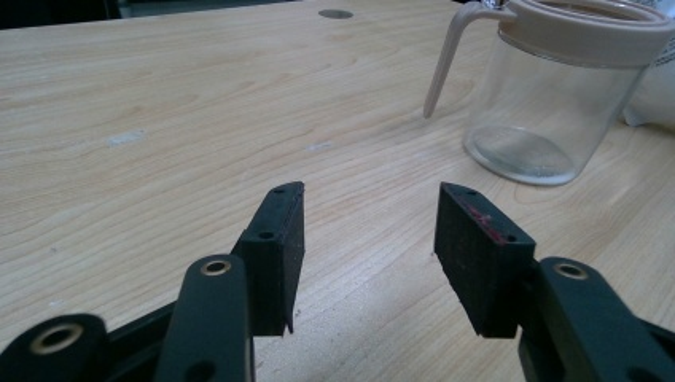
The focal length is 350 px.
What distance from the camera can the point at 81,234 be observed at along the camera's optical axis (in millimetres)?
163

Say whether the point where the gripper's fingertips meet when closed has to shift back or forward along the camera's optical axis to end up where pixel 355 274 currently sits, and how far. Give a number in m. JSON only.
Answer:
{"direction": "forward", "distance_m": 0.043}

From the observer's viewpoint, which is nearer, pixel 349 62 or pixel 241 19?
pixel 349 62

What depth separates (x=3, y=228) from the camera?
0.16m

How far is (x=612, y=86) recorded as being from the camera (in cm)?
17.3

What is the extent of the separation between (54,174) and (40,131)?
0.06 meters

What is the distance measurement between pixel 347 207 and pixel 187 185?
3.60 inches

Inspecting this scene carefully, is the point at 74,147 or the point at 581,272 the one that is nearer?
the point at 581,272

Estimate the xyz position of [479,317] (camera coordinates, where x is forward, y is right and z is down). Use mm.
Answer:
(78, 32, 29)

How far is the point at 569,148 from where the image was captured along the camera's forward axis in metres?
0.20

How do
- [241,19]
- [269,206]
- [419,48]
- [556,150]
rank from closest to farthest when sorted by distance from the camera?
[269,206] < [556,150] < [419,48] < [241,19]

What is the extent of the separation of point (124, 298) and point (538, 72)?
221 mm

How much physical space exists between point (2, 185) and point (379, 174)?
0.684 ft

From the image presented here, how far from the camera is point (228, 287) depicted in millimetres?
62

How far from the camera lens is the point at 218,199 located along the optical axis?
0.617 feet

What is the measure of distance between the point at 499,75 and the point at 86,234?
23.3cm

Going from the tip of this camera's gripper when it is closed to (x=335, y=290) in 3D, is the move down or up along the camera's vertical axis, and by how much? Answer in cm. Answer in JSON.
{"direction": "down", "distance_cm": 3.6}

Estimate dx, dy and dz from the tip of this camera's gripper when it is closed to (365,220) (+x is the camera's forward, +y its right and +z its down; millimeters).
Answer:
(70, 5, 8)

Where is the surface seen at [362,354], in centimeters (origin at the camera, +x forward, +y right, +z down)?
(13.0, 0.9, 6.1)

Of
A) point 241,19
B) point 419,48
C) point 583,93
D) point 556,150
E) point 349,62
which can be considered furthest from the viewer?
point 241,19

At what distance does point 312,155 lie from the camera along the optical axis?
0.735ft

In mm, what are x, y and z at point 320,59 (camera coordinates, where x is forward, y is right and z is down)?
(350, -17, -134)

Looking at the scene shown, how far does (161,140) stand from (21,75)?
0.17 metres

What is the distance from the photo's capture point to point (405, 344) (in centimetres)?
13.4

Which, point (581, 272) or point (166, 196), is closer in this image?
point (581, 272)

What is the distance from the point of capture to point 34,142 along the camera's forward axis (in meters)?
0.21

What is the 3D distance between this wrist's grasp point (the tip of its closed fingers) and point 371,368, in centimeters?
5.9
